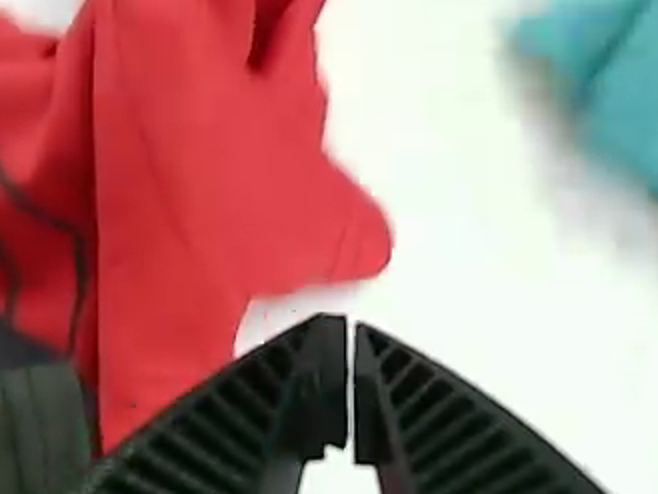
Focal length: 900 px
Pixel (77, 69) appears at a camera distance of 8.7 in.
The camera depth at pixel (177, 315) is 8.8 in.
Measured from the camera, pixel (353, 283) is 10.0 in away.
In this image, the depth of pixel (89, 225) is roughly 9.5 in.
The actual distance between pixel (77, 69) and pixel (177, 315) is close to 2.5 in.
Along the camera's viewing axis, pixel (31, 71) is 9.4 in out.
